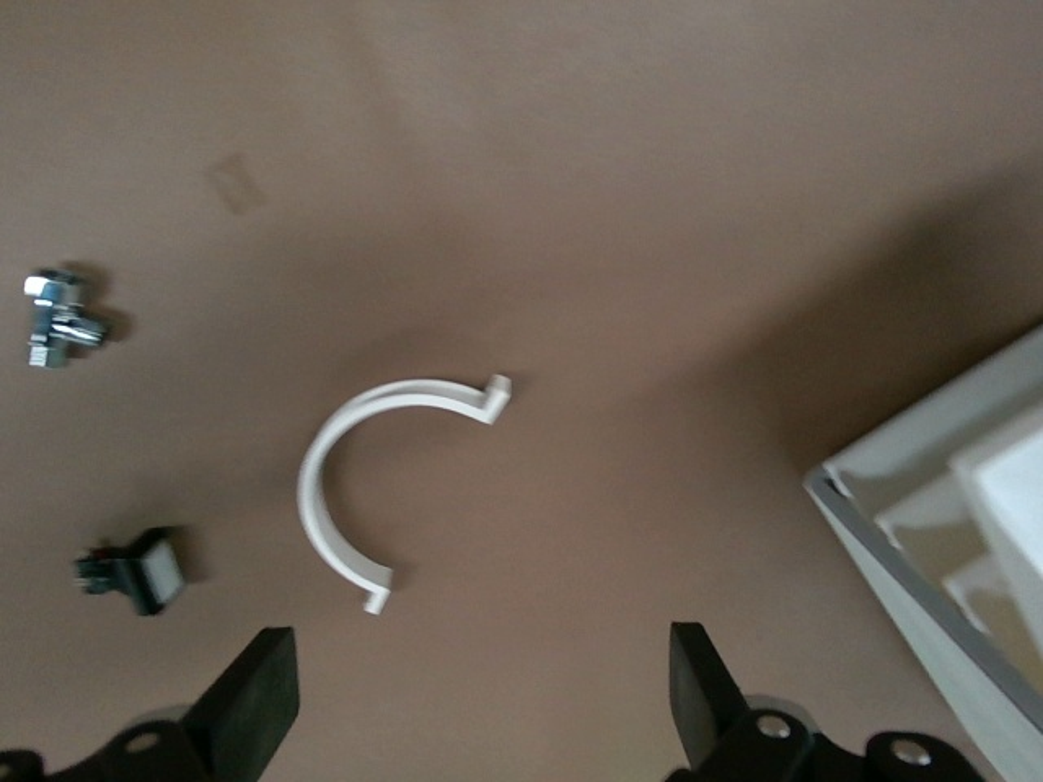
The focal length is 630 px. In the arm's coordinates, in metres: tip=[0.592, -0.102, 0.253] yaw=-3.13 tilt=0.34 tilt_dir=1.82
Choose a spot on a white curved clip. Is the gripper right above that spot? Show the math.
White curved clip: pixel (483, 406)
Where the gripper would land: (474, 332)
Gap right in the image ≈ 0.003 m
Gap up in the image ≈ -0.043 m
Image right, in the arm's axes = (cos(yaw), sin(yaw)) = (cos(-3.13), sin(-3.13)) = (-1.000, -0.012)
Image up, in the arm's axes = (-sin(yaw), cos(yaw)) = (0.012, -1.000)
Move = gap right × image right + gap up × image up = 0.003 × (-1.000, -0.012) + (-0.043) × (0.012, -1.000) = (-0.004, 0.043) m
New position = tip + move = (0.592, -0.102) + (-0.004, 0.043) = (0.588, -0.059) m
Length of the move = √((-0.004)² + 0.043²) = 0.043 m
Lined up (within 0.02 m)? 0.043 ≥ 0.02, so no
